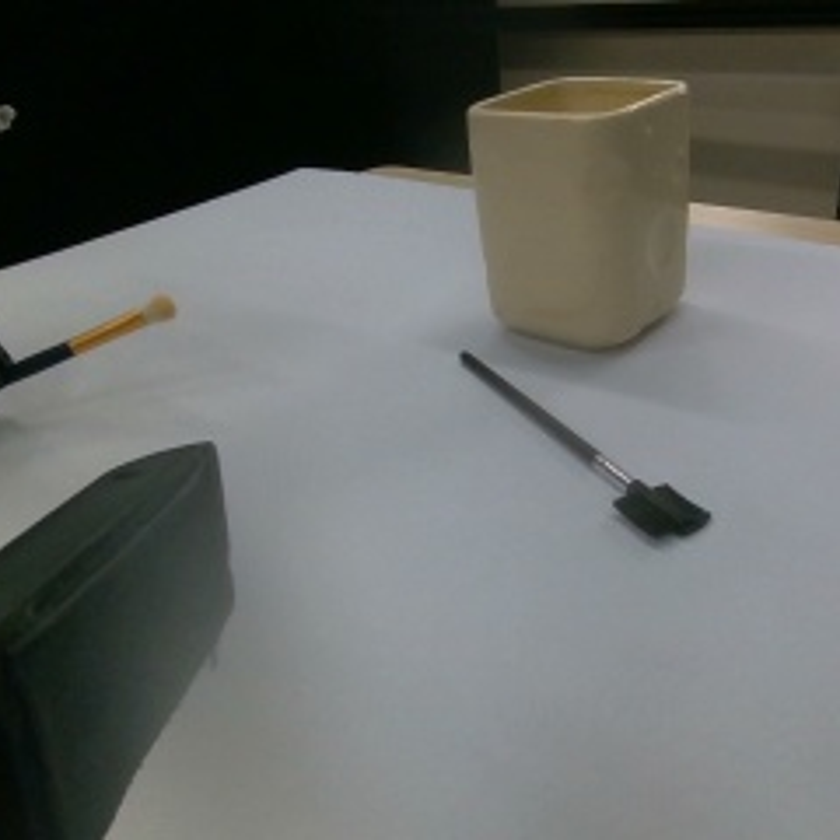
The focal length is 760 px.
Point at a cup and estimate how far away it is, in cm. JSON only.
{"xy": [582, 208], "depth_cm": 32.1}
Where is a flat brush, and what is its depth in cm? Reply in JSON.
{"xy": [579, 453], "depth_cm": 29.8}
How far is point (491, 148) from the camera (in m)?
0.33
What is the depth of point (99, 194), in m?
0.98
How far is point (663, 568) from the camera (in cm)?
24.0
